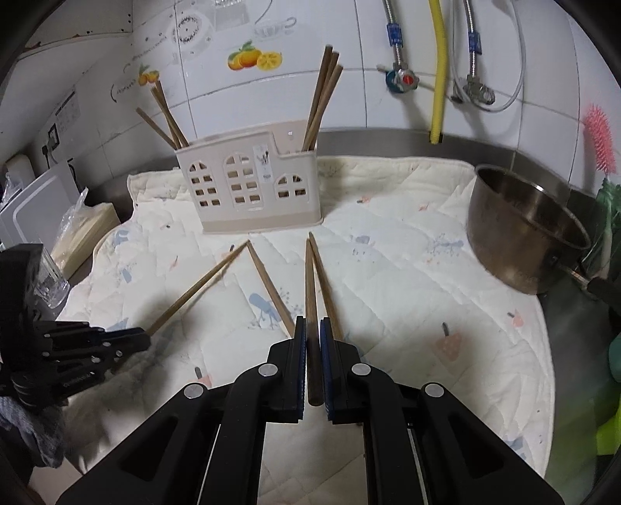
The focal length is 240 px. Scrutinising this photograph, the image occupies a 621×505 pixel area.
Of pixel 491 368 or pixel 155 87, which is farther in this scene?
pixel 155 87

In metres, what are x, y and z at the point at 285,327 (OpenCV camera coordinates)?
(-0.022, 0.057, 0.213)

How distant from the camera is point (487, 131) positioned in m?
0.305

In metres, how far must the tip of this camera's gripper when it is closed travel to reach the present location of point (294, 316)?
0.093

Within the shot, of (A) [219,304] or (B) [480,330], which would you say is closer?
(B) [480,330]

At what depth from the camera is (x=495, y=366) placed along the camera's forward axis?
0.477ft

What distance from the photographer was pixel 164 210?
0.435 meters

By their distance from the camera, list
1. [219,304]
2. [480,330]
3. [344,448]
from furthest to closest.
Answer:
[219,304] → [480,330] → [344,448]

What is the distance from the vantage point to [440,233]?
0.293 m

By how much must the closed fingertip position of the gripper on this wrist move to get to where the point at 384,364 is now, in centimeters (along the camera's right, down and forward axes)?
(5.7, 4.3, 4.1)

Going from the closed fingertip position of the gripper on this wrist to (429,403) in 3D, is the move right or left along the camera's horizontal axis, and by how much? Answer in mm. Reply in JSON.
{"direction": "right", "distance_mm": 36}

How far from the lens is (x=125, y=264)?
0.322 m

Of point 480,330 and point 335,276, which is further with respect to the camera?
point 335,276

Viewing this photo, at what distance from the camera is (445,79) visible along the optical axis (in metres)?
0.255

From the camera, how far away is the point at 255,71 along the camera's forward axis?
0.307m

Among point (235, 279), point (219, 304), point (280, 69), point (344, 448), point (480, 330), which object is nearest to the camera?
point (344, 448)

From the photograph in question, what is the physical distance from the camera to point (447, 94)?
28.2 cm

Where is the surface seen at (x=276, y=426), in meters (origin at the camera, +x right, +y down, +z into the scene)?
(-0.024, 0.117, 0.143)

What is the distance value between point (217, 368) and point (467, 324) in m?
0.231

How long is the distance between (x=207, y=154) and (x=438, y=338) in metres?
0.329

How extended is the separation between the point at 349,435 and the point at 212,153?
327mm

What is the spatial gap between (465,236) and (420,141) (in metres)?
0.181

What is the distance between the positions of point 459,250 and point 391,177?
0.574 ft

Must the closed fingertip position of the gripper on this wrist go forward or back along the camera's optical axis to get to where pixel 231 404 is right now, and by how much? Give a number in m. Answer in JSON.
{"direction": "back", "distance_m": 0.068}

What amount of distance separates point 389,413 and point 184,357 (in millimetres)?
201

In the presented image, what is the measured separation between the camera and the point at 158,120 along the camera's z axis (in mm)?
368

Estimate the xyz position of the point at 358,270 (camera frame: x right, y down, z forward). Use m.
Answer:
(0.053, 0.006, 0.258)
